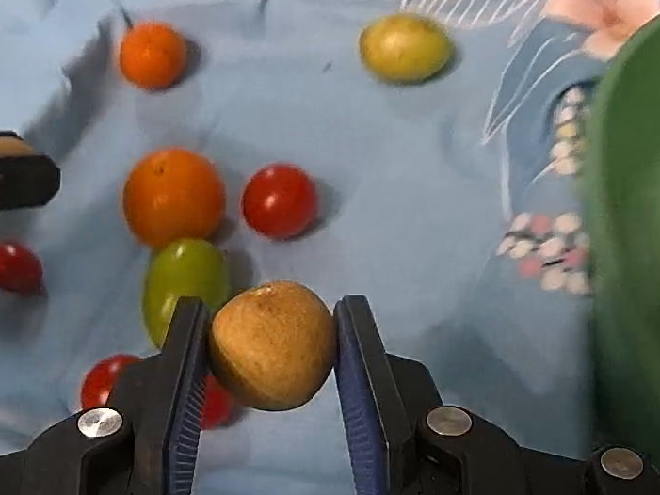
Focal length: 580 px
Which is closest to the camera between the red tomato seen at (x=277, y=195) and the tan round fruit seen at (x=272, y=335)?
tan round fruit

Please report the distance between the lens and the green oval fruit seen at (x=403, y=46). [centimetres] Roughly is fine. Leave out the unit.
28

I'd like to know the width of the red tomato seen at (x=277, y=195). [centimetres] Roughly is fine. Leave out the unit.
3

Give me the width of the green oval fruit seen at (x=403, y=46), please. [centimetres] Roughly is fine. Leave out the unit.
5

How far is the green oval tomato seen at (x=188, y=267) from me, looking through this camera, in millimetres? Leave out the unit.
215

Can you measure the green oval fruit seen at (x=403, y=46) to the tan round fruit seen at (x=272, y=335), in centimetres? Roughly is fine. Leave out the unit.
20

